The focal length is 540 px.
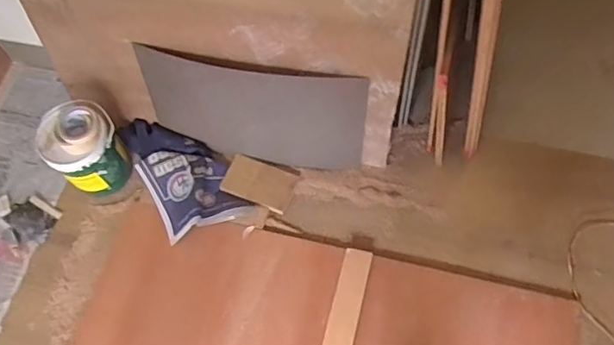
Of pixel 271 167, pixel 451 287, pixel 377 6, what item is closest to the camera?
pixel 377 6

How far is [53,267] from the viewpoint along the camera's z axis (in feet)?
4.707

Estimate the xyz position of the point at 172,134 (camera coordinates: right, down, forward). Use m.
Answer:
(-0.375, -0.107, 1.539)

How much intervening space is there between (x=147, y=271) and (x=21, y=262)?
334mm

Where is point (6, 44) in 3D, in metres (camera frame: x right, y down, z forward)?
(-0.867, -0.369, 1.620)

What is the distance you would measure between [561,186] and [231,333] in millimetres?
951

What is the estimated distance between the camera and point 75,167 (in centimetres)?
136.0

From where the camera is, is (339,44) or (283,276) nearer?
(339,44)

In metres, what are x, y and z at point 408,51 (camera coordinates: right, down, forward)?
(0.221, -0.264, 1.171)

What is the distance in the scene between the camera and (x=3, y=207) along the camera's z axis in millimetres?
1485

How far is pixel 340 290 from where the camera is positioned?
134.8cm

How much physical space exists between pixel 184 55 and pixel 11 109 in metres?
0.627

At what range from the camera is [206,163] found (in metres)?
1.507

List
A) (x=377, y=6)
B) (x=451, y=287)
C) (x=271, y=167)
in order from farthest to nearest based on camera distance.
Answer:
(x=271, y=167)
(x=451, y=287)
(x=377, y=6)

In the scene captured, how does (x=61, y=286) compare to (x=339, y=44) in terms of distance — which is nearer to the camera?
(x=339, y=44)

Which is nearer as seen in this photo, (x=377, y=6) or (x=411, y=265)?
(x=377, y=6)

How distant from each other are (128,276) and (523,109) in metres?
1.208

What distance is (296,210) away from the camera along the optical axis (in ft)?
4.781

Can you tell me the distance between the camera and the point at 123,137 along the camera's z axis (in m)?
1.563

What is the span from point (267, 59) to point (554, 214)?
2.800 feet

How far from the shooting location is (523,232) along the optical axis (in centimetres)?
139.6

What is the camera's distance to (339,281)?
1.359 m

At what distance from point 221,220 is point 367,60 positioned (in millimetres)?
566
